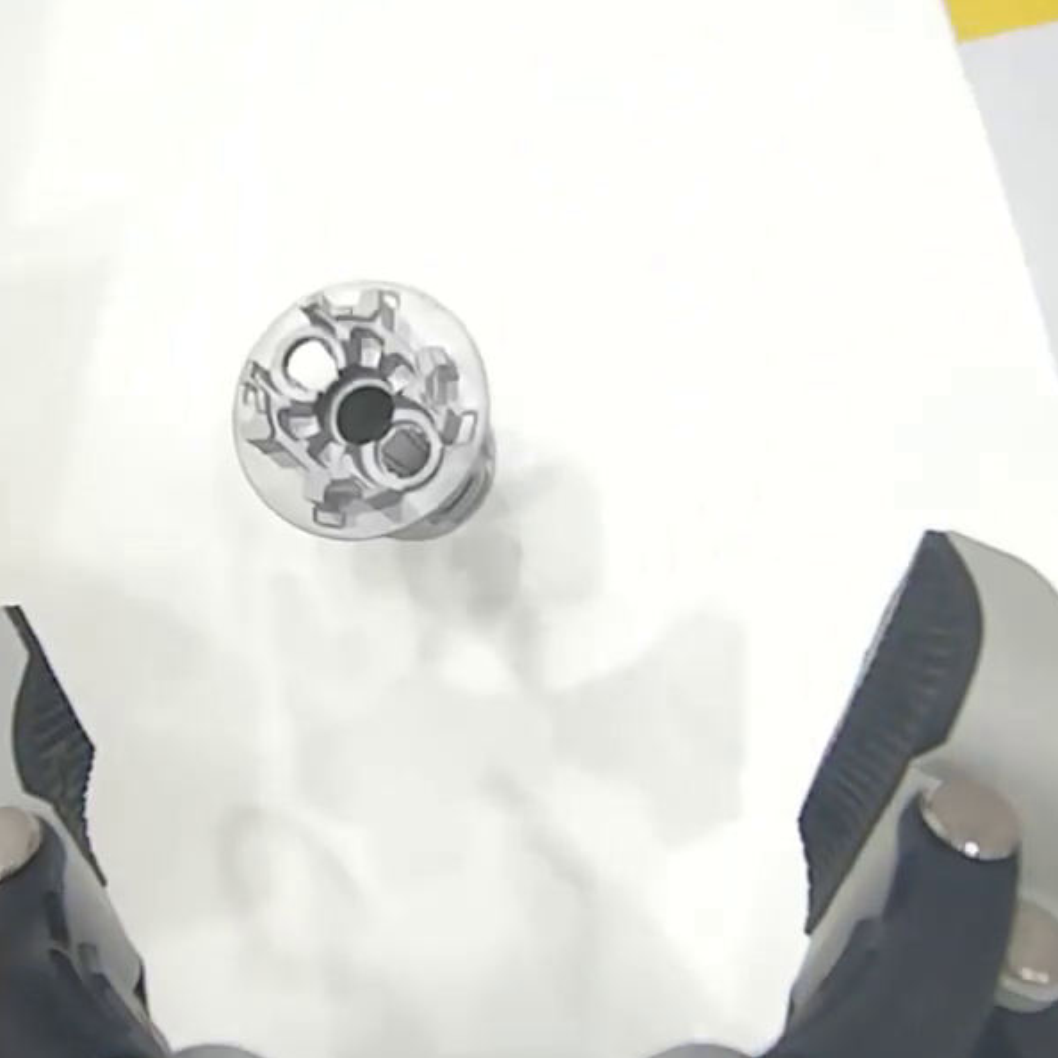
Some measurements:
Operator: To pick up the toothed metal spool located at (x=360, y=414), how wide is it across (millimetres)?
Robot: About 58 millimetres, judging by the image.
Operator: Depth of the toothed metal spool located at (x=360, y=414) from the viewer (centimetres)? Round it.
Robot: Around 19 centimetres.
